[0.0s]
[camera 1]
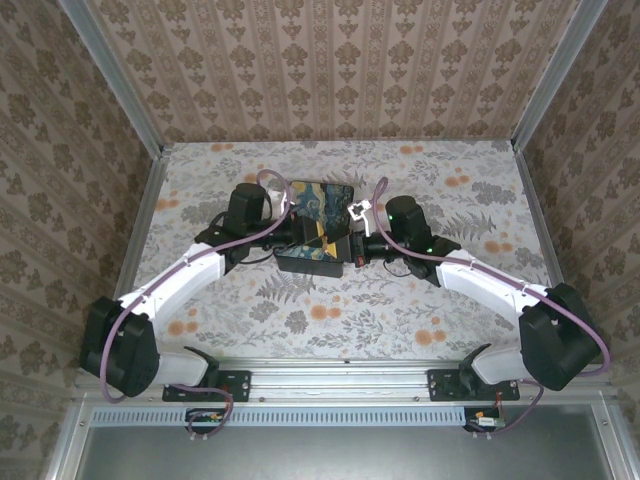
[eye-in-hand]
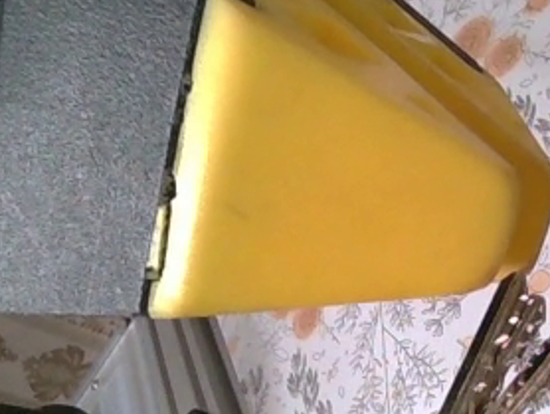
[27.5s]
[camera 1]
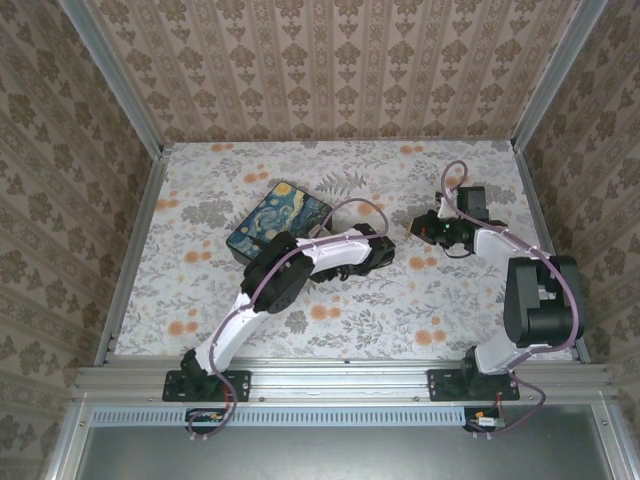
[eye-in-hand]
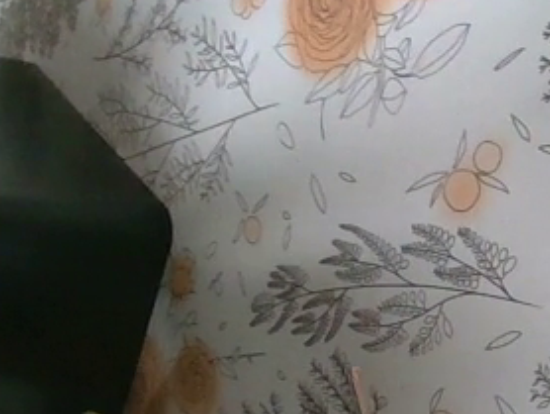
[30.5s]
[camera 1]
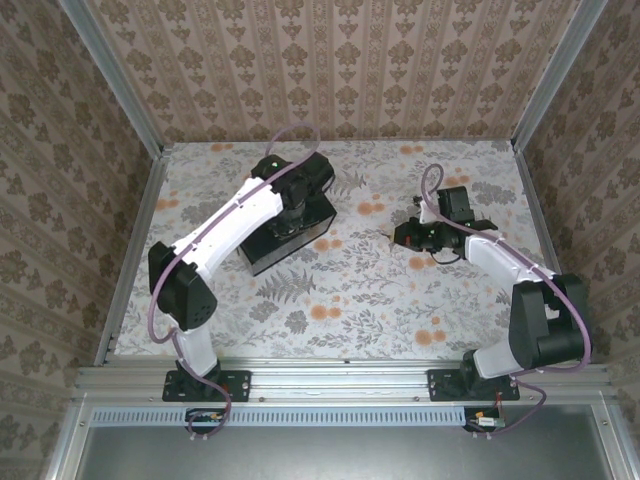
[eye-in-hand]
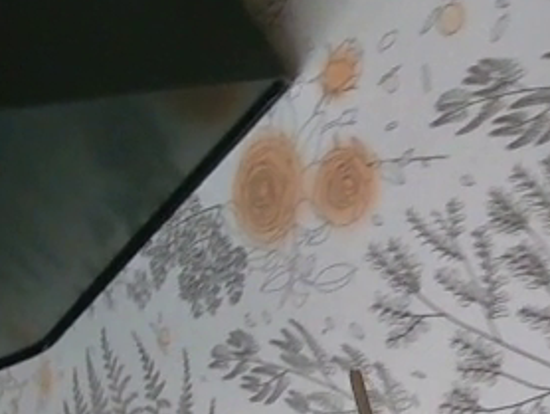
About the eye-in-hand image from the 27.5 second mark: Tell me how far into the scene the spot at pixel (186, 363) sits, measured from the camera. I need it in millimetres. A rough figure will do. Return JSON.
{"value_mm": 290}

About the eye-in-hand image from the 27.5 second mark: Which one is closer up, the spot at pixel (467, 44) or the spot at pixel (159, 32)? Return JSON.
{"value": "spot at pixel (467, 44)"}

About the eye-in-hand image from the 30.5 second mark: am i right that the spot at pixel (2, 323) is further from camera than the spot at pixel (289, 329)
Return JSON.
{"value": true}

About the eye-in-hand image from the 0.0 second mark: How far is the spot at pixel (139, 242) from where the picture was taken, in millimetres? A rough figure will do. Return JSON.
{"value_mm": 86}

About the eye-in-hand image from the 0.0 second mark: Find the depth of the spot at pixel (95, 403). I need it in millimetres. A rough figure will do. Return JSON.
{"value_mm": 721}

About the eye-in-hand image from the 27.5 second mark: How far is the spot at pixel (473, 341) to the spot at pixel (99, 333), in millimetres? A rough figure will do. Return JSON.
{"value_mm": 162}

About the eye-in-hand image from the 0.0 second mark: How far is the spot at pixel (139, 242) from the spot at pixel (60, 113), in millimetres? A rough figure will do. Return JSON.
{"value_mm": 18}

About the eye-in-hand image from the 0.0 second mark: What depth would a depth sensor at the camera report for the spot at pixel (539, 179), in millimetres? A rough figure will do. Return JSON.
{"value_mm": 91}

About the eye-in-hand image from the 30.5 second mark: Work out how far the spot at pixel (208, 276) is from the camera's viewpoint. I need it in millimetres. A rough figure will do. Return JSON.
{"value_mm": 319}

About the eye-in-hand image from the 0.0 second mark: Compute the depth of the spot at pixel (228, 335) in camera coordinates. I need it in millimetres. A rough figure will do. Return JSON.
{"value_mm": 575}

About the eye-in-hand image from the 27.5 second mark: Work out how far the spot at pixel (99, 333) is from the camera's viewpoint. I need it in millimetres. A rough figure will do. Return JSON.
{"value_mm": 298}

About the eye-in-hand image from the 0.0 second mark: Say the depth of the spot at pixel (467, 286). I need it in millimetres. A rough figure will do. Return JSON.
{"value_mm": 87}

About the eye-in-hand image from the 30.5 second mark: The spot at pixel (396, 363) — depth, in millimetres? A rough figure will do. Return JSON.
{"value_mm": 236}

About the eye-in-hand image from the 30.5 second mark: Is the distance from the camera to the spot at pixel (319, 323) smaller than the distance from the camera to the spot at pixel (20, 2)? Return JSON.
{"value": false}

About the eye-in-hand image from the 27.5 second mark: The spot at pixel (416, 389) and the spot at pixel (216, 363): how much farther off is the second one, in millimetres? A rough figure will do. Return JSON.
{"value_mm": 76}

